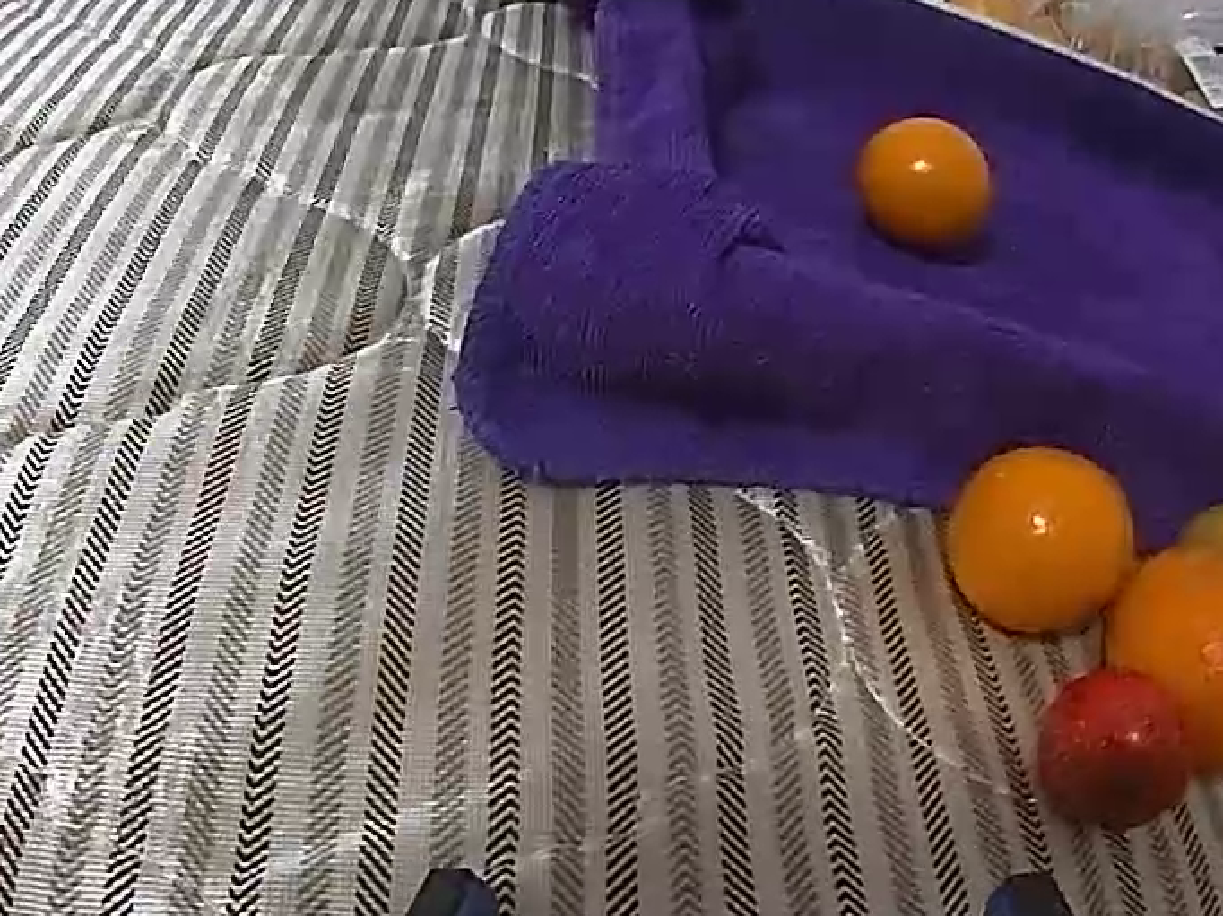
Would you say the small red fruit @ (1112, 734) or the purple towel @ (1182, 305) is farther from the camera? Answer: the purple towel
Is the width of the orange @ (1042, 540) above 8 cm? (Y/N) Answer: N
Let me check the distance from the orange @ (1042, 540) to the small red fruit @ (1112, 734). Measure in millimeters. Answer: About 36 mm.
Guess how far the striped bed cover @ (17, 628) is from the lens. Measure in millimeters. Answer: Looks like 129 mm.
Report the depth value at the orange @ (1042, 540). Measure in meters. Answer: Estimated at 0.17 m.
